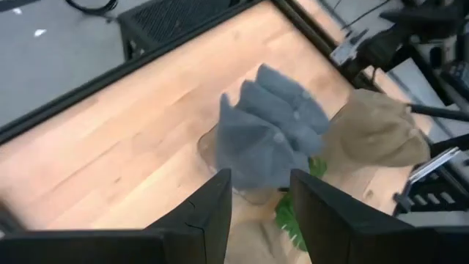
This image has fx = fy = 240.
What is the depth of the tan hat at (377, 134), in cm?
52.7
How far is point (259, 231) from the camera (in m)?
0.488
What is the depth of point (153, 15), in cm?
94.3
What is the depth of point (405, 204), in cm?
67.0
